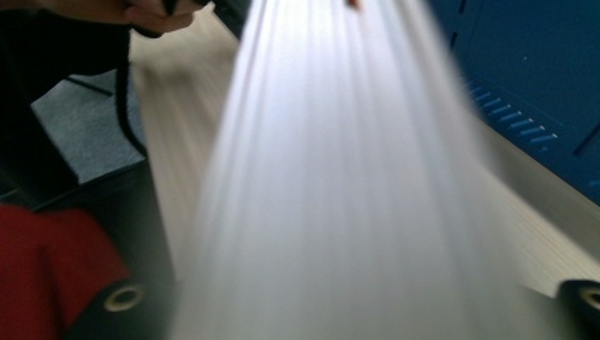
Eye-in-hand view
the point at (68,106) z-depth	5.3 feet
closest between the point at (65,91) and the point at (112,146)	the point at (112,146)
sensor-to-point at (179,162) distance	0.7 feet
